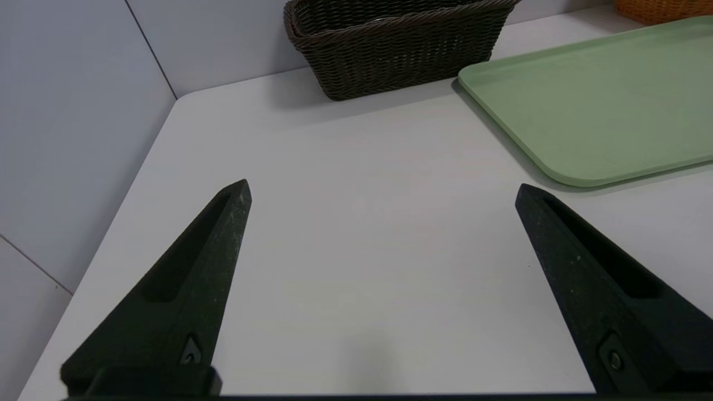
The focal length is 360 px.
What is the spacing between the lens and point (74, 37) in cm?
39.3

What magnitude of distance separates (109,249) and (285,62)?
16.09 inches

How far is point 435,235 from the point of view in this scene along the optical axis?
292 mm

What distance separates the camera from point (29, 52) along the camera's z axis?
0.33m

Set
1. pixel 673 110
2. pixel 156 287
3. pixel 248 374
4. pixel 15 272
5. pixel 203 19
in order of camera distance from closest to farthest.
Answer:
pixel 156 287 < pixel 248 374 < pixel 15 272 < pixel 673 110 < pixel 203 19

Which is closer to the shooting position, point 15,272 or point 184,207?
point 15,272

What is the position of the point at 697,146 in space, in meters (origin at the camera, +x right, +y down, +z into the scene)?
(0.302, -0.050, 0.315)

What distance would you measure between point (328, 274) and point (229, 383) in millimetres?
99

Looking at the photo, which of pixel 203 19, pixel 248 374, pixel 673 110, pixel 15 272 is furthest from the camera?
pixel 203 19

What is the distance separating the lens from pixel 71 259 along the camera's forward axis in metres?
0.33

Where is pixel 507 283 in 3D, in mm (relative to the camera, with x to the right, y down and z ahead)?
(105, 56, 249)

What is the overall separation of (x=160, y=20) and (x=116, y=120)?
20.0 centimetres

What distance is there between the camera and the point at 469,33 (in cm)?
44.9

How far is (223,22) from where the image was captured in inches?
21.91

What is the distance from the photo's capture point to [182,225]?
0.35m

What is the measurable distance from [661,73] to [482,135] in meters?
0.24

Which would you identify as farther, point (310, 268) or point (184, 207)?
point (184, 207)

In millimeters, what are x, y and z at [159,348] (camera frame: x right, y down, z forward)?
(-35, 26, 64)

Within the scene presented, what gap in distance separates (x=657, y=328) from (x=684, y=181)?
308 millimetres

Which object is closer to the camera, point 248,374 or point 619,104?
point 248,374

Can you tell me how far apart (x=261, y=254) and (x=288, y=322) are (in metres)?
0.07

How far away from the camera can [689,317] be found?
0.230ft

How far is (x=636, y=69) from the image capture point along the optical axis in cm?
43.3
